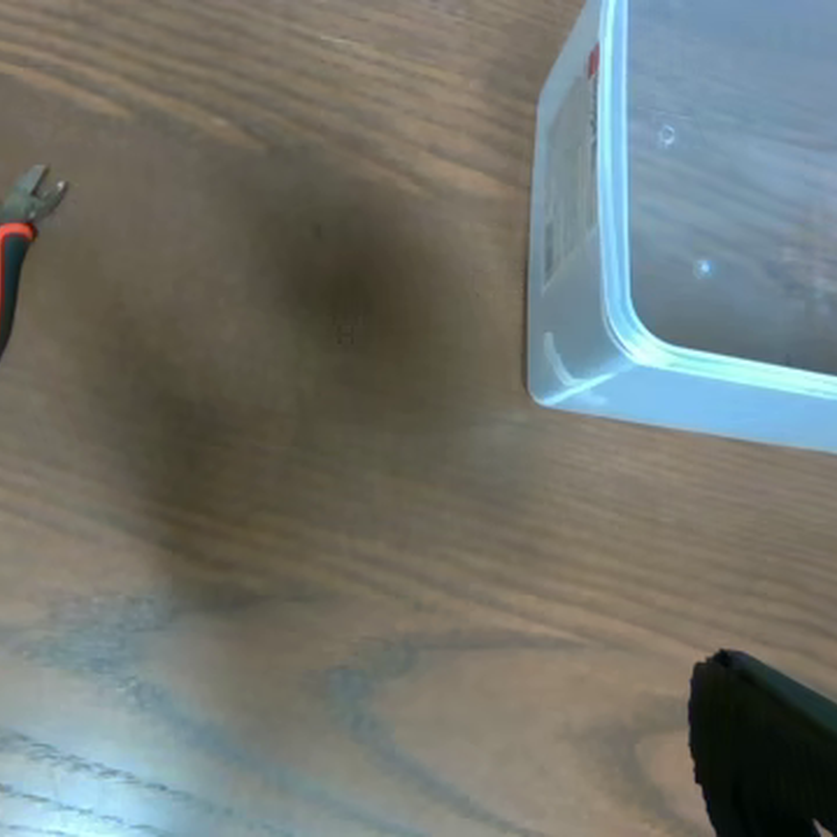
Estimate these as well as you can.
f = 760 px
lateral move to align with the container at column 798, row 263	8.9 in right
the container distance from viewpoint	14.2 in
